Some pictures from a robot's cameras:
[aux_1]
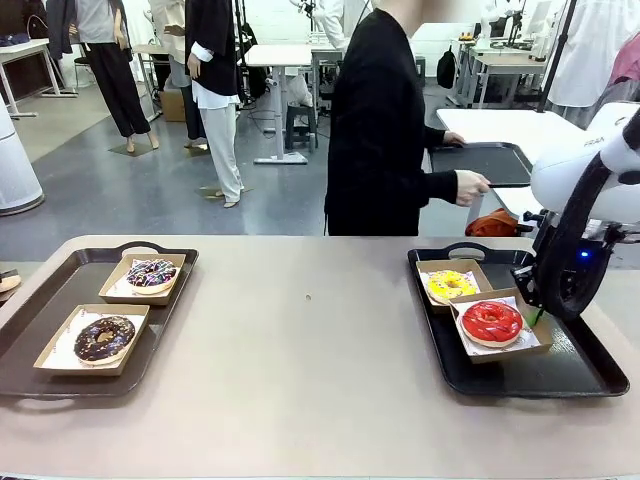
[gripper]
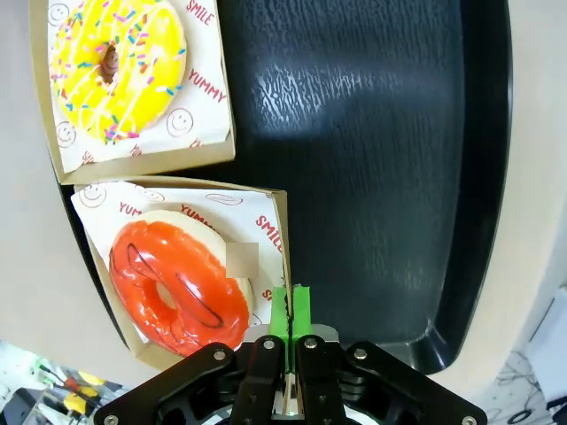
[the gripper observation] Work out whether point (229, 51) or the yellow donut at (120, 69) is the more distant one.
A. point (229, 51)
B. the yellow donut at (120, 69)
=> A
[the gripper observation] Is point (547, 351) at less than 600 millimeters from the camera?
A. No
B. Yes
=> A
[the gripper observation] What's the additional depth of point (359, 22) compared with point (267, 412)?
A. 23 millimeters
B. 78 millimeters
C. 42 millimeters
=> B
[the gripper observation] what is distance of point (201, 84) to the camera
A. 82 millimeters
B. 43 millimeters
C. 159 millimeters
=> C
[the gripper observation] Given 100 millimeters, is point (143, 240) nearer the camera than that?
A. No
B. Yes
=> A
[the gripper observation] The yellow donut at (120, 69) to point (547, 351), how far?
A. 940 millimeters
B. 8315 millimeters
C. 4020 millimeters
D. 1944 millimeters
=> D
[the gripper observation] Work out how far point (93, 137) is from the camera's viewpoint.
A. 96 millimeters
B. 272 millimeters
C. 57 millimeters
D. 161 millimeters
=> D
